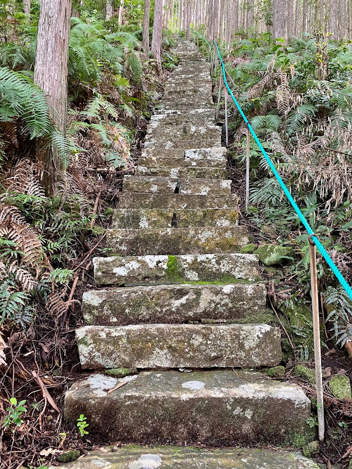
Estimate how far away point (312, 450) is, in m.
1.61
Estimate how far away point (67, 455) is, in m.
1.54
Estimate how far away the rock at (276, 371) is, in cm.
201.4
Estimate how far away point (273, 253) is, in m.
2.67
